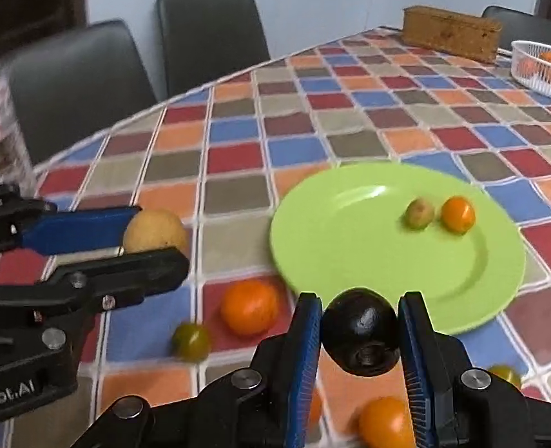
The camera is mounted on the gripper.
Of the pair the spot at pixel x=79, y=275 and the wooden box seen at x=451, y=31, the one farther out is the wooden box seen at x=451, y=31.
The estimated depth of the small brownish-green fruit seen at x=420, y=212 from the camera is 13.1 inches.
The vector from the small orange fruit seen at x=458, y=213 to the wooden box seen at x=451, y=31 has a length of 28.6 inches.
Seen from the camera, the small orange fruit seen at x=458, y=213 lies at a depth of 12.8 inches.
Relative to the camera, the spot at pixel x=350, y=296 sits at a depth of 4.7 inches.
